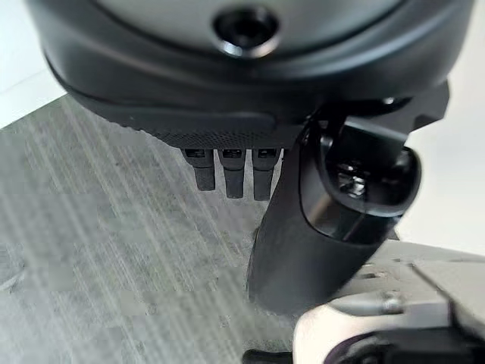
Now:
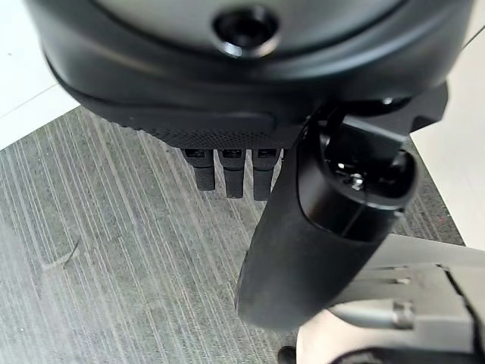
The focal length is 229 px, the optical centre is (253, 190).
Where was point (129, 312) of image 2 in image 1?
[86, 333]
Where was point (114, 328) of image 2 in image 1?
[71, 351]
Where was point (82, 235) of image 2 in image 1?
[28, 256]
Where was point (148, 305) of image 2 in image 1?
[107, 324]
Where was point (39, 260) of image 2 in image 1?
out of view
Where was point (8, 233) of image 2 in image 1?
out of view
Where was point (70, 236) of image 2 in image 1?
[16, 258]
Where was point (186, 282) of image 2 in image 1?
[144, 297]
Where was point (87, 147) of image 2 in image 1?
[28, 162]
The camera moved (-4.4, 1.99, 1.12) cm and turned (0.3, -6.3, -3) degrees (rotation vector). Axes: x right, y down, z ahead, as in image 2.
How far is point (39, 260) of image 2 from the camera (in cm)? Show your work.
Match in image 1: out of view, so can't triangulate
Depth ≈ 56.1 cm
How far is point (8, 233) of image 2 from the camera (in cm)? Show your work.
Match in image 1: out of view, so can't triangulate
Depth ≈ 57.3 cm
